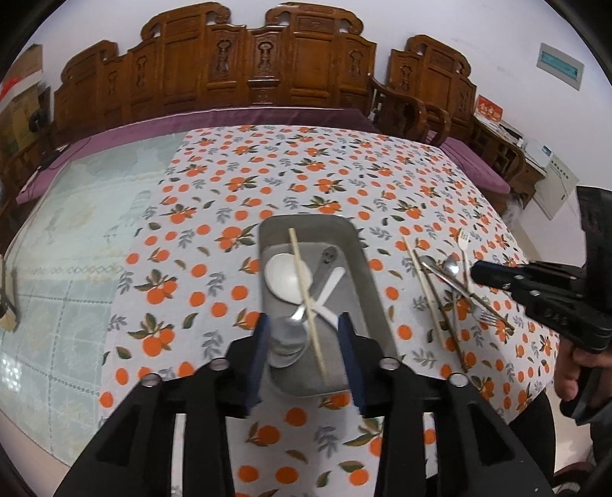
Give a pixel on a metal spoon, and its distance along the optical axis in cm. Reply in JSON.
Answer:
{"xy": [452, 266], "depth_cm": 32.4}

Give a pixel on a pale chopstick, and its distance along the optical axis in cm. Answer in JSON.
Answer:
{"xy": [424, 285], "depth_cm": 31.4}

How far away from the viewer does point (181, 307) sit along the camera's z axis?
25.0 centimetres

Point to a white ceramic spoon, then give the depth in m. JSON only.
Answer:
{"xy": [280, 276], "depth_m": 0.268}

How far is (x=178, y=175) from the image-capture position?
417mm

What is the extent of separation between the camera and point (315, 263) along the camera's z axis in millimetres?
313

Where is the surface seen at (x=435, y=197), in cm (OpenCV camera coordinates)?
(29.4, -11.9, 47.6)

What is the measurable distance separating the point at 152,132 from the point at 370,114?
3.584 feet

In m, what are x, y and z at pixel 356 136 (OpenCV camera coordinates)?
(0.147, -0.331, 0.631)

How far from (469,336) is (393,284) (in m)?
0.145

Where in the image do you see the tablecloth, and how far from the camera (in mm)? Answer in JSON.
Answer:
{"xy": [305, 172], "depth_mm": 459}

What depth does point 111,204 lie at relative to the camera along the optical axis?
1.171 ft

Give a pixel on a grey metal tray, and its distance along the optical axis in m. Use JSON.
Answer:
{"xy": [363, 261], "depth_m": 0.271}

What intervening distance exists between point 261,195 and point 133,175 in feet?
1.078

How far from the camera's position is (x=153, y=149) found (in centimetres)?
49.4

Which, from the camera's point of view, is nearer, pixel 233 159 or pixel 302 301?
pixel 302 301

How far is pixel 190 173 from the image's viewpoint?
42.5cm

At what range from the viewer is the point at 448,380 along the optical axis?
6.1 centimetres

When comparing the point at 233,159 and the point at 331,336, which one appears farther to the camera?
the point at 233,159

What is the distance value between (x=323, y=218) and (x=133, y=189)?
399mm

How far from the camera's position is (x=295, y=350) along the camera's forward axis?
216 millimetres

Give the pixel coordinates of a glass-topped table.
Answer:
(74, 249)

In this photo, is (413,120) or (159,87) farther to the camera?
(159,87)
